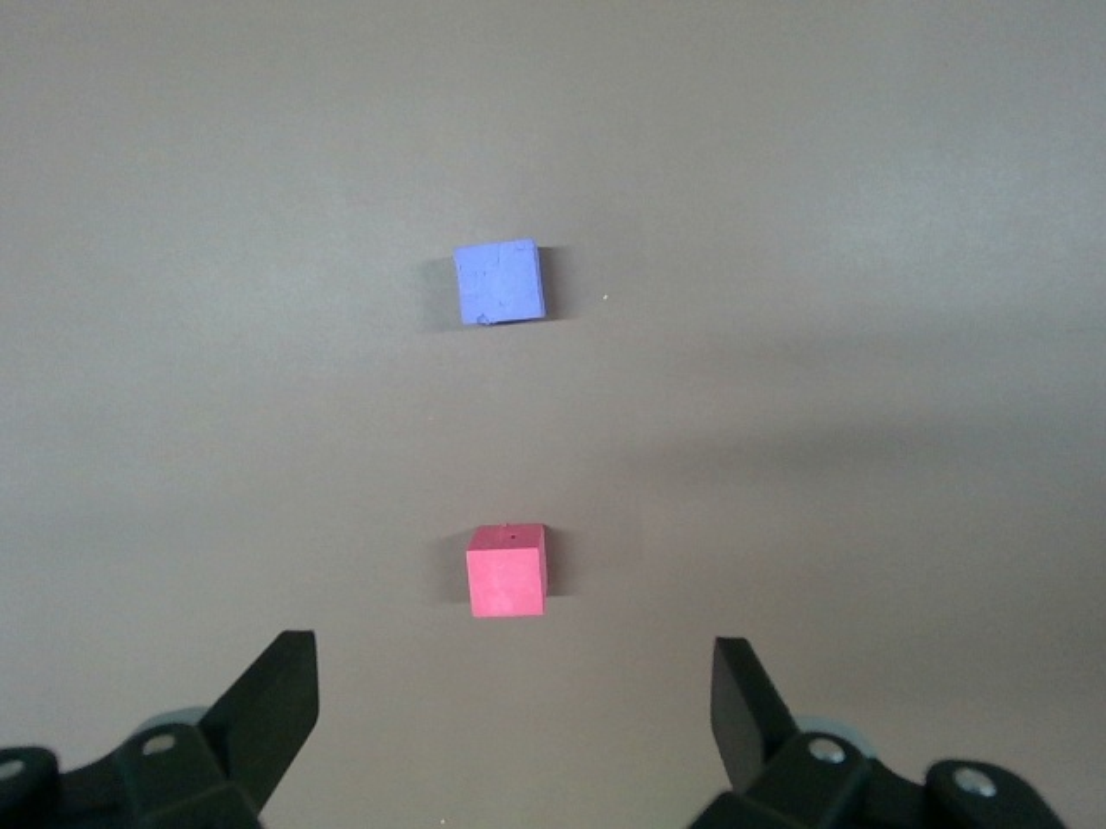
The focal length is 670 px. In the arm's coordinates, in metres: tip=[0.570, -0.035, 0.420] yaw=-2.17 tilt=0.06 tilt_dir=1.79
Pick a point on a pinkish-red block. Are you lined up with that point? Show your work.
Pinkish-red block: pixel (505, 551)
Going straight down, the gripper lands at: (566, 429)
Offset right in the image ~ -0.049 m
Offset up in the image ~ -0.092 m
Image right, in the arm's axes = (cos(yaw), sin(yaw)) = (cos(-2.17), sin(-2.17)) = (-0.564, -0.826)
Image up, in the arm's axes = (-sin(yaw), cos(yaw)) = (0.826, -0.564)
Move = offset right * image right + offset up * image up = -0.049 * (-0.564, -0.826) + (-0.092) * (0.826, -0.564) = (-0.048, 0.092) m
New position = tip + move = (0.570, -0.035) + (-0.048, 0.092) = (0.522, 0.057) m
Length of the move = sqrt((-0.048)**2 + 0.092**2) = 0.104 m
Lined up (within 0.02 m)? 0.104 >= 0.02, so no
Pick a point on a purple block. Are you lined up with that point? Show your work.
Purple block: pixel (502, 272)
Going straight down, the gripper lands at: (566, 429)
Offset right in the image ~ -0.045 m
Offset up in the image ~ 0.132 m
Image right, in the arm's axes = (cos(yaw), sin(yaw)) = (cos(-2.17), sin(-2.17)) = (-0.564, -0.826)
Image up, in the arm's axes = (-sin(yaw), cos(yaw)) = (0.826, -0.564)
Move = offset right * image right + offset up * image up = -0.045 * (-0.564, -0.826) + 0.132 * (0.826, -0.564) = (0.134, -0.037) m
New position = tip + move = (0.570, -0.035) + (0.134, -0.037) = (0.704, -0.072) m
Length of the move = sqrt(0.134**2 + (-0.037)**2) = 0.139 m
Lined up (within 0.02 m)? 0.139 >= 0.02, so no
